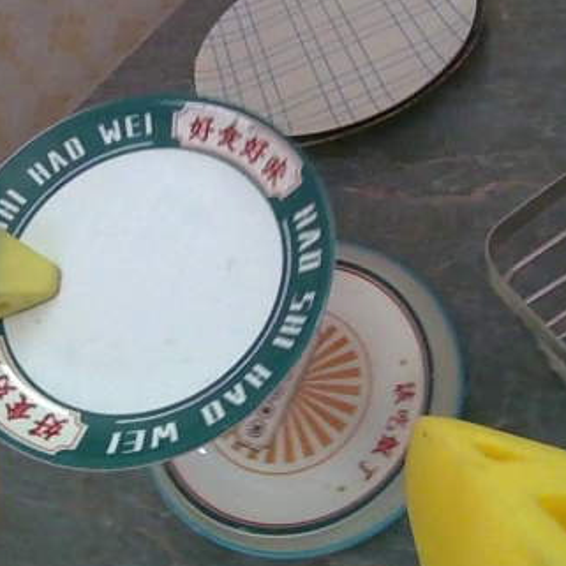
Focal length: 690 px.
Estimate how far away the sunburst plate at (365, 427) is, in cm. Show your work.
Actual size ≈ 18.4 cm
Opposite edges: (231, 549), (437, 301)
Size in the image = √((437 - 231)² + (549 - 301)²) = 322 px
Distance = focal length · actual size / size in the image = 690 · 18.4 / 322 = 39.4 cm
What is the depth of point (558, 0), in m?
0.565
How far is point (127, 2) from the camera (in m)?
0.860
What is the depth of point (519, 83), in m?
0.526
